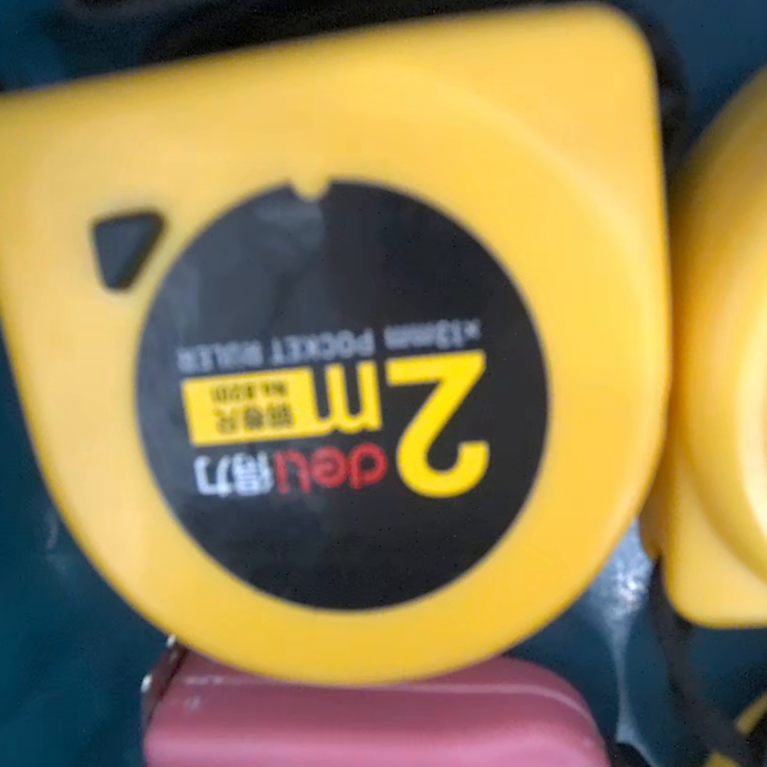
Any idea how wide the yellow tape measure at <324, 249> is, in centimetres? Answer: About 5.4 centimetres.
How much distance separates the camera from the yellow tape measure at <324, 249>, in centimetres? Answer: About 5.0 centimetres.
